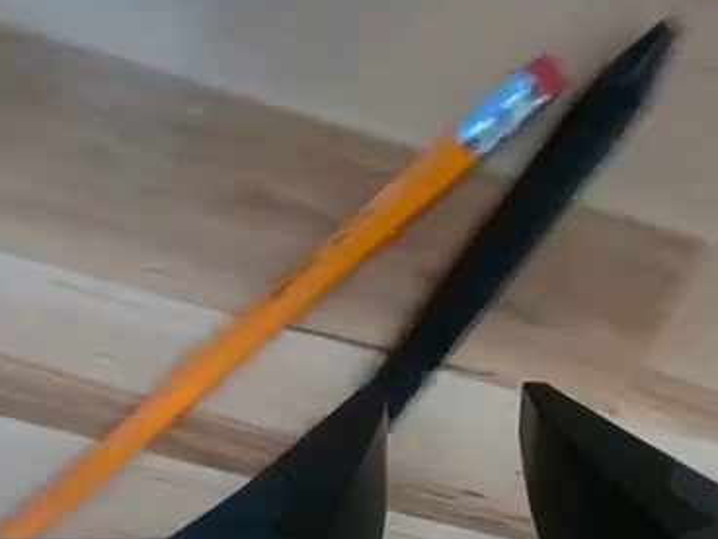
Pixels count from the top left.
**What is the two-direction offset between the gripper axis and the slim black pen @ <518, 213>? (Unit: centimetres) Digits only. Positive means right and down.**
(+1.0, -3.0)

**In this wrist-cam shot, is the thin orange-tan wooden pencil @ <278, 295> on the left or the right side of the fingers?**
left

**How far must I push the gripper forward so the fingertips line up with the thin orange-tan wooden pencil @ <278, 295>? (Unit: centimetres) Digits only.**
2.3

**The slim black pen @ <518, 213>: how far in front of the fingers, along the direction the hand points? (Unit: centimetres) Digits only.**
1.8

